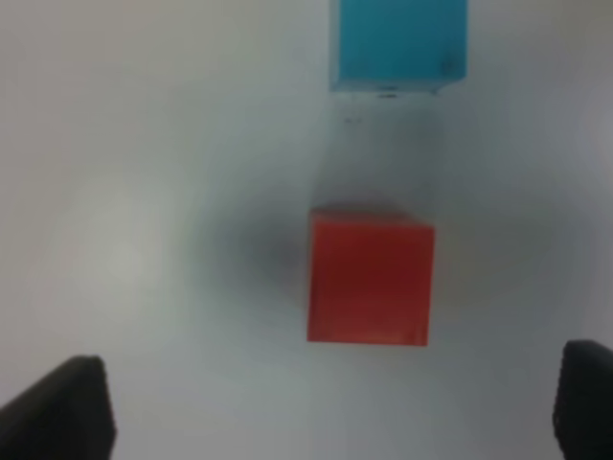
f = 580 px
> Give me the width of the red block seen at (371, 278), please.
38 mm
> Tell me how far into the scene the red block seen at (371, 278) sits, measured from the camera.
178 mm
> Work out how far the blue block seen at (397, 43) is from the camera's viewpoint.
171 mm
